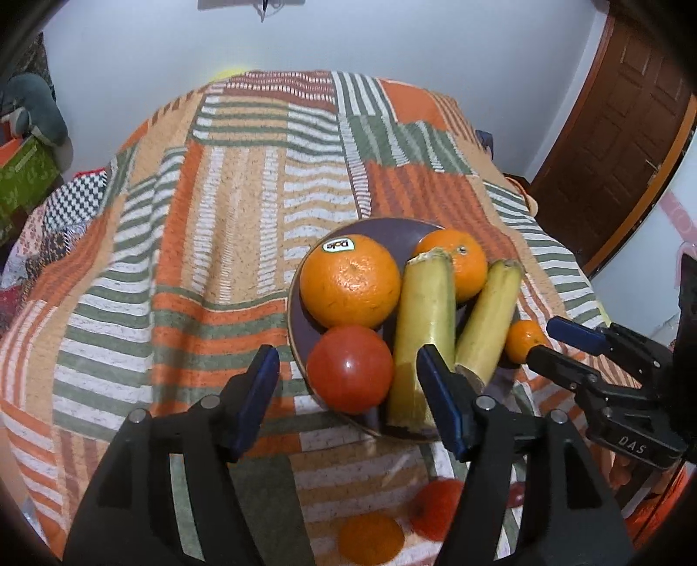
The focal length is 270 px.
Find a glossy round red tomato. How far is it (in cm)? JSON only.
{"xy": [349, 362], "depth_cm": 13.1}
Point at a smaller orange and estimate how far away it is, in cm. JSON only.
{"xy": [526, 335], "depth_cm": 16.3}
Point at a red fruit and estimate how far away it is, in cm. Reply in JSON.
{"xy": [434, 502], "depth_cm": 10.2}
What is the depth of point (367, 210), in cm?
26.9
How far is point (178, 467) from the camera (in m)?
0.113
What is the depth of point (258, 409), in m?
0.084
